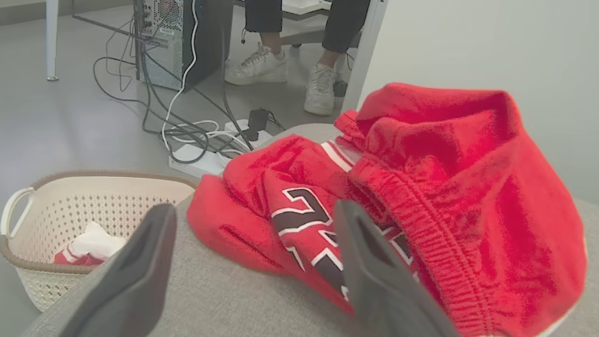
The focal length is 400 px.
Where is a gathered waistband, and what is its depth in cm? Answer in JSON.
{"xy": [439, 265], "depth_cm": 17.2}
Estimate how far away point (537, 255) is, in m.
0.17
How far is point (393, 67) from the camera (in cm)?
73.2
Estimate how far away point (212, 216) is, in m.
0.28
